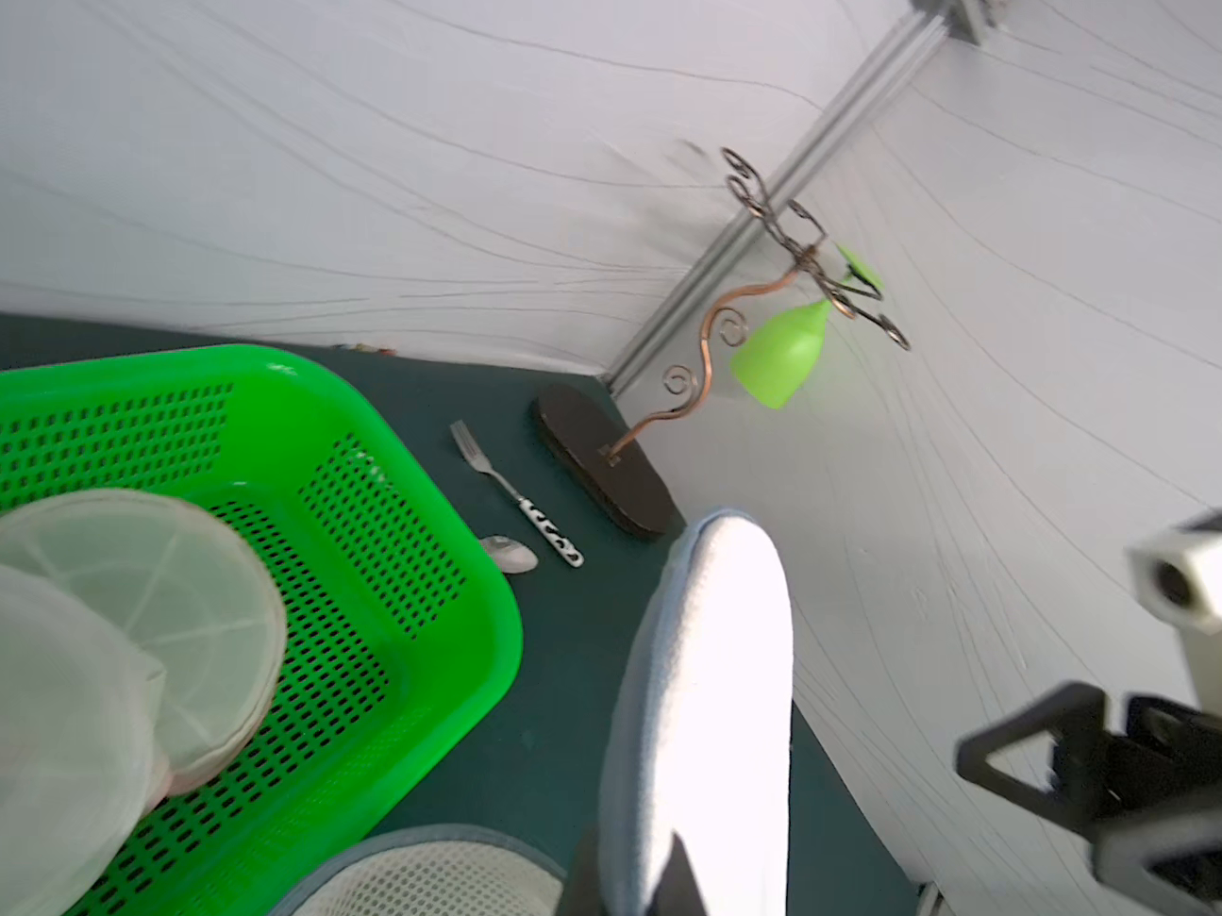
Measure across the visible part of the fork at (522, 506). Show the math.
True span ~ 18.1 cm
Edges: (450, 425), (577, 567)
Apparent span = sqrt((577 - 450)**2 + (567 - 425)**2) = 191 px
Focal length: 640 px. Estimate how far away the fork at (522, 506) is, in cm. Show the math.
Depth = focal length * true span / apparent span = 640 * 18.1 / 191 = 60.6 cm
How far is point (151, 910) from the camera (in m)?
0.296
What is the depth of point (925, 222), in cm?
70.4
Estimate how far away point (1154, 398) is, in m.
0.593
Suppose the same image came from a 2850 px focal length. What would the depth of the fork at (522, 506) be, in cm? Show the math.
Depth = focal length * true span / apparent span = 2850 * 18.1 / 191 = 270.1 cm
